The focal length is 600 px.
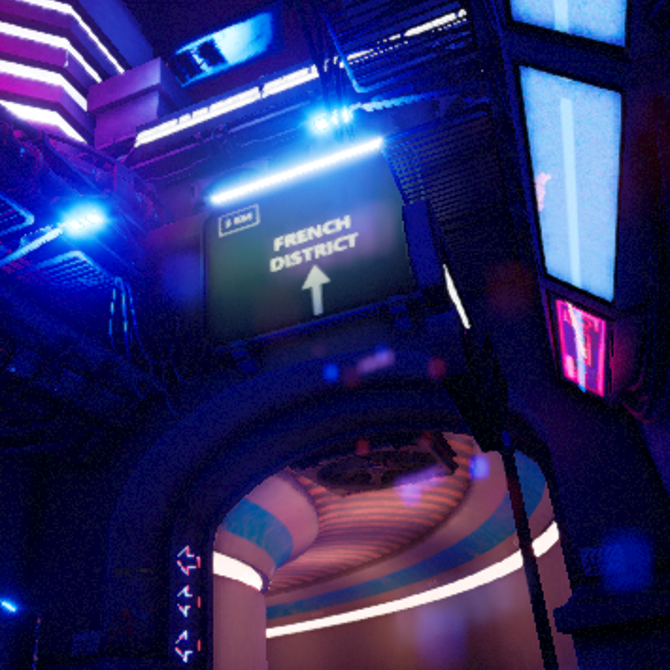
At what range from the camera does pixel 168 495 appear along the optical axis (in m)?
20.6

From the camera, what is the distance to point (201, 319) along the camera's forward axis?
19723 mm

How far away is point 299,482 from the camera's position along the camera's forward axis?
26.7m

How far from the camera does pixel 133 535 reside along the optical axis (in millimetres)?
19289

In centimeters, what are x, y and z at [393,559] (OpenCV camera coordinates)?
(451, 1719, 4394)

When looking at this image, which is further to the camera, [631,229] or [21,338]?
[21,338]

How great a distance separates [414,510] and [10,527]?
22.5 meters

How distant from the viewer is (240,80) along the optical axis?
41099mm

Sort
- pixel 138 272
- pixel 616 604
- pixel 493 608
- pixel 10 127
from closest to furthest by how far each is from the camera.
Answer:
pixel 616 604, pixel 10 127, pixel 138 272, pixel 493 608

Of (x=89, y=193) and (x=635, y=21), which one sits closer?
(x=635, y=21)

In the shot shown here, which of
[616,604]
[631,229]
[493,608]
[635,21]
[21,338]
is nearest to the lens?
[635,21]

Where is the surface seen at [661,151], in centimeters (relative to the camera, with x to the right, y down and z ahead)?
(356, -196, 654)

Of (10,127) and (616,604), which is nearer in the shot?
(616,604)

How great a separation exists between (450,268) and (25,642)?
18203mm

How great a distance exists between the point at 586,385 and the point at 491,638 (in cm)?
2833

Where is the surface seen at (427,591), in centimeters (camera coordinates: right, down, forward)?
(726, 2012, 4450)

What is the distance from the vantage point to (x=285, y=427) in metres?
20.7

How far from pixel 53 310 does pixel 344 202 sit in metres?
8.96

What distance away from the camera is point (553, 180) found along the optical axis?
855 cm

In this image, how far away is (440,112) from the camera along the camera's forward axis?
23780mm

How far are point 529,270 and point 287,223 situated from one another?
8.23 metres

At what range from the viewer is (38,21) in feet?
109

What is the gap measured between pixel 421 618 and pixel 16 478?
34467 millimetres
